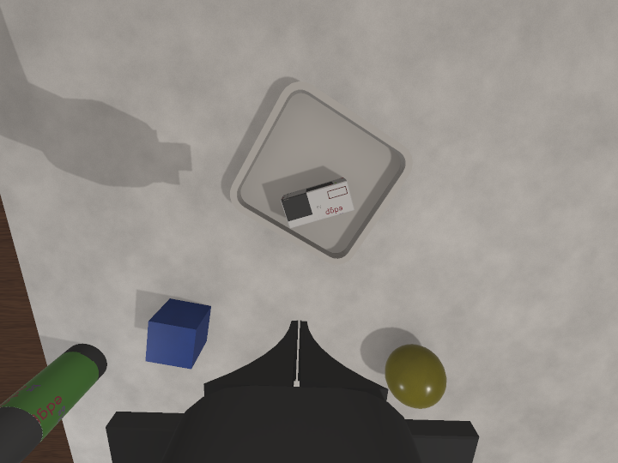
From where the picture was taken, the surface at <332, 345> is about 35.4 cm away.
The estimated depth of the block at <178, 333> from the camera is 29.8 cm.
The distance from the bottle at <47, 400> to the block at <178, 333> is 13.2 cm.
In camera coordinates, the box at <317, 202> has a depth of 27.3 cm.
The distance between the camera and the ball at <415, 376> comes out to 29.8 cm.
